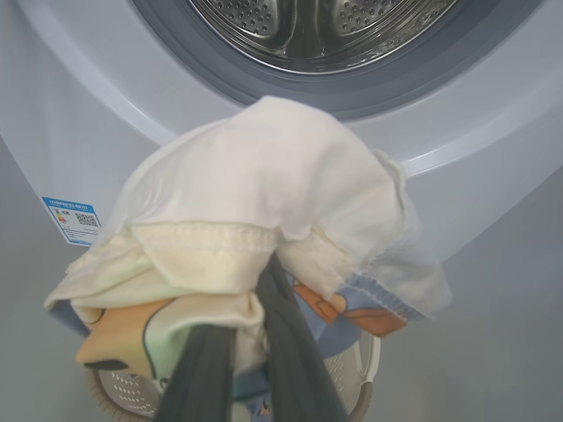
### Work out how far the surface at x=542, y=123 is from the camera's viewpoint. Answer in cm. Leave out the unit.
25.0

### What distance separates the surface at x=73, y=56 from the surface at x=532, y=151 (cm)? Leave out the unit.
40.5

### From the camera's point of view, how much farther is the surface at x=385, y=375 than the surface at x=402, y=96 (cm)? Leave out the unit.
16.6

### Work out how far the surface at x=73, y=56 is from the camera's viewpoint. Answer in cm. Leave out the unit.
21.2

